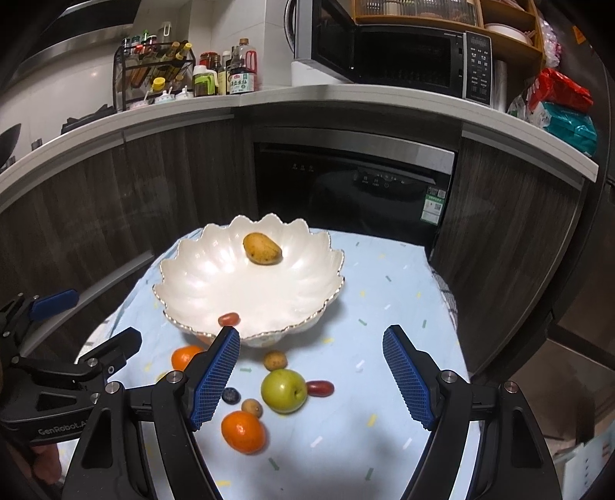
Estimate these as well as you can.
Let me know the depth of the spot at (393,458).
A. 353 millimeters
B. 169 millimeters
B.

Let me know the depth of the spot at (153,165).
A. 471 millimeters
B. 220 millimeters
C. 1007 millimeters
A.

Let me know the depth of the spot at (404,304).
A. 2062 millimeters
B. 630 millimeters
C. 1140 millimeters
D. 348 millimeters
D.

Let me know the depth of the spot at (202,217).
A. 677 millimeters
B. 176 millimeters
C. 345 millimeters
A.

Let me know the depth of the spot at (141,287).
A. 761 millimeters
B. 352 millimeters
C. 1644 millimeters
B.

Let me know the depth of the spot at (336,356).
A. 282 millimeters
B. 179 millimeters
A.

